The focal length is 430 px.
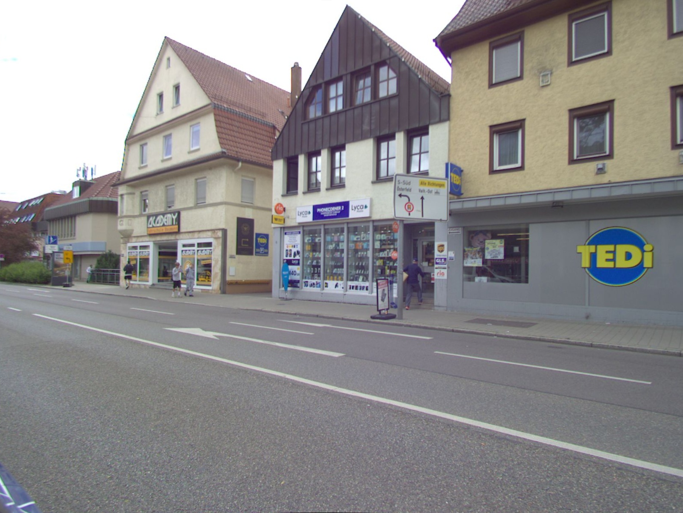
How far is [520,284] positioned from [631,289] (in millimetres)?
2690

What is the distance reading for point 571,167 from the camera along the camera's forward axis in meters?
12.0

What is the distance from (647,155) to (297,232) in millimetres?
12582

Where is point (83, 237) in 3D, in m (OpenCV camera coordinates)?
(-26.86, -1.96, 43.40)

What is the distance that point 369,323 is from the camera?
460 inches

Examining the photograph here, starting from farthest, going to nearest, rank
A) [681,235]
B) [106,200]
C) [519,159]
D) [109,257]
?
[106,200], [109,257], [519,159], [681,235]

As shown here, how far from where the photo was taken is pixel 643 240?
10882mm

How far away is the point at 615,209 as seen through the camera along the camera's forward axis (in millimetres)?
11207

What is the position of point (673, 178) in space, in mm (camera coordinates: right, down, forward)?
(7486, -1696, 9831)

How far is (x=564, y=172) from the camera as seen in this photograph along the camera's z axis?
12.1 m

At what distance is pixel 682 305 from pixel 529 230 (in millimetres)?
4479

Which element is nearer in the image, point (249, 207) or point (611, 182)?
point (611, 182)

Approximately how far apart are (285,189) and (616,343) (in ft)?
47.4

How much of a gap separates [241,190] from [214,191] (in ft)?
4.63

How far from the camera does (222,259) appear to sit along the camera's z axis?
2217cm

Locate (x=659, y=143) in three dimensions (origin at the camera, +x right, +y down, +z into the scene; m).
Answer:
(7.85, -2.70, 10.76)

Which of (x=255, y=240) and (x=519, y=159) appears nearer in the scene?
(x=519, y=159)

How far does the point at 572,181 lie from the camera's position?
1195 cm

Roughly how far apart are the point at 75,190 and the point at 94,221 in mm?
8549

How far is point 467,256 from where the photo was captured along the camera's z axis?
45.5 ft

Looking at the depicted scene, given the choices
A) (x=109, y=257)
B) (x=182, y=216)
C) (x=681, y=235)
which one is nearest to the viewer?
(x=681, y=235)

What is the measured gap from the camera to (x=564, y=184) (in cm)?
1207

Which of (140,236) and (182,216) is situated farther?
(140,236)
